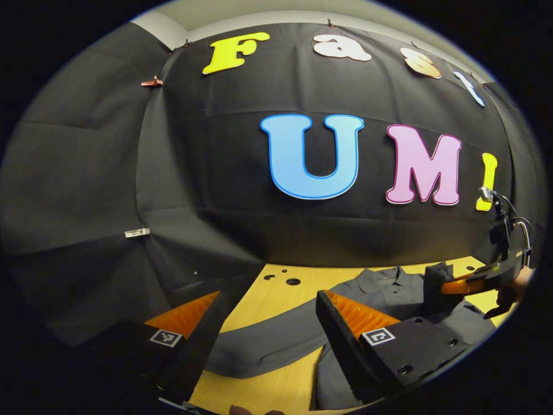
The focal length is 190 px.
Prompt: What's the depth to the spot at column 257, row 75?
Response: About 0.516 metres

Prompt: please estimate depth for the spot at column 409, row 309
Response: About 0.336 metres

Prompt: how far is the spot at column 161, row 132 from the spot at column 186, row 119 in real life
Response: About 0.117 metres

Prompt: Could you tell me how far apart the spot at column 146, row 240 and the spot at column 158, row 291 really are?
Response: About 0.235 metres

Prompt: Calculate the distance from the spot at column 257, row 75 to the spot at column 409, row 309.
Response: About 0.998 metres

